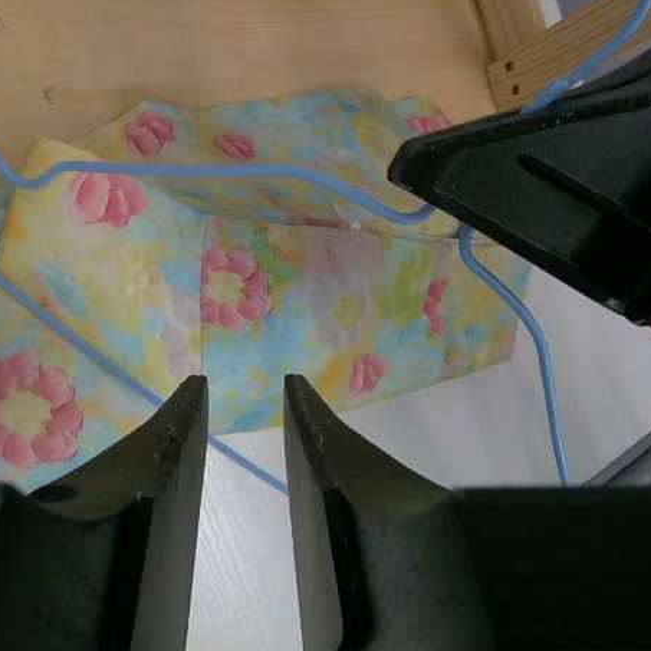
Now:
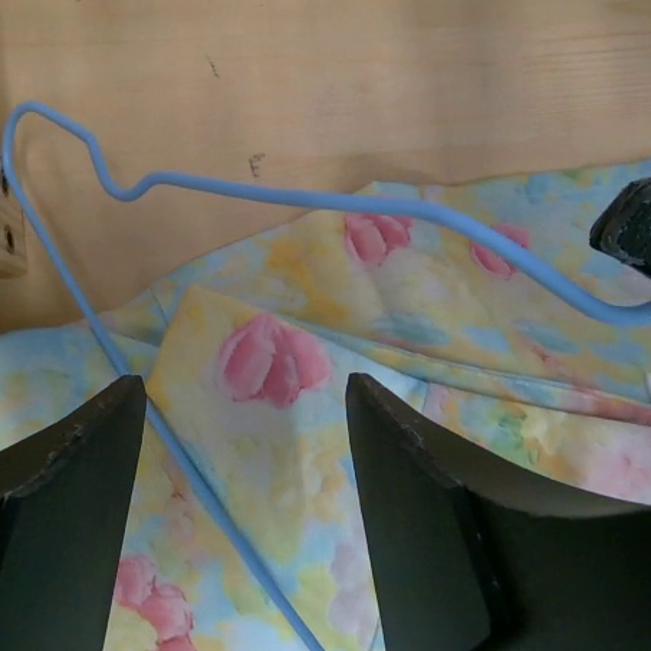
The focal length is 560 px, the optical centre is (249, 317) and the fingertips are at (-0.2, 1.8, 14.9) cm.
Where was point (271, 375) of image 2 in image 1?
[110, 204]
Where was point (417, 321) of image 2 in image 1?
[190, 188]
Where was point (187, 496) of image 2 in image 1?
[52, 303]
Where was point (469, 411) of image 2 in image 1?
[233, 229]
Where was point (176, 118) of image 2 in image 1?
out of view
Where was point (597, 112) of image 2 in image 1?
[278, 61]
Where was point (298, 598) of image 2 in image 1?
[145, 360]
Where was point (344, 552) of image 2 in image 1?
[168, 326]
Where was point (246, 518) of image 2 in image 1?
[103, 307]
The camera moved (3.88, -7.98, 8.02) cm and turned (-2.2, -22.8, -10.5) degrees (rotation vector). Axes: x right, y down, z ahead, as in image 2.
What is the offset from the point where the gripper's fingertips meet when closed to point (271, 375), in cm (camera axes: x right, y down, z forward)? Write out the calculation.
Same point in image 1: (110, 204)
Lens distortion: small
Corrected for the turn = (110, 204) rotated by (2.2, 22.8, 10.5) degrees = (360, 180)
Parallax in y = 180 − 375 = -195 px
Pixels from centre = 180 − 317 = -137 px
Depth = (focal length × move down − pixels from centre × move ahead) ÷ parallax = (560 × (-7.98) − (-137) × 8.02) ÷ (-195) = (-4468.8 − (-1098.74)) ÷ (-195) = -3370.06 ÷ (-195) = 17.3 cm
Right of the camera = (x − centre x) × depth ÷ focal length = (271 − 249) × 17.3 ÷ 560 = 0.7 cm
Down from the camera = (y − centre y) × depth ÷ focal length = (375 − 317) × 17.3 ÷ 560 = 1.8 cm
From the fingertips = (right, down, depth) − fingertips = (0.7, 1.8, 17.3) − (-0.2, 1.8, 14.9) = (0.9, 0.0, 2.4) cm
Is that point where the fingertips would close? no
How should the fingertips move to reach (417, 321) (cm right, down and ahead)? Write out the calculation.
Same point in image 1: (190, 188)
Lens distortion: small
Corrected for the turn = (190, 188) rotated by (2.2, 22.8, 10.5) degrees = (446, 170)
Parallax in y = 170 − 321 = -151 px
Pixels from centre = 170 − 317 = -147 px
Depth = (focal length × move down − pixels from centre × move ahead) ÷ parallax = (560 × (-7.98) − (-147) × 8.02) ÷ (-151) = (-4468.8 − (-1178.94)) ÷ (-151) = -3289.86 ÷ (-151) = 21.8 cm
Right of the camera = (x − centre x) × depth ÷ focal length = (417 − 249) × 21.8 ÷ 560 = 6.5 cm
Down from the camera = (y − centre y) × depth ÷ focal length = (321 − 317) × 21.8 ÷ 560 = 0.2 cm
From the fingertips = (right, down, depth) − fingertips = (6.5, 0.2, 21.8) − (-0.2, 1.8, 14.9) = (6.7, -1.6, 6.9) cm
Is that point where the fingertips would close? no
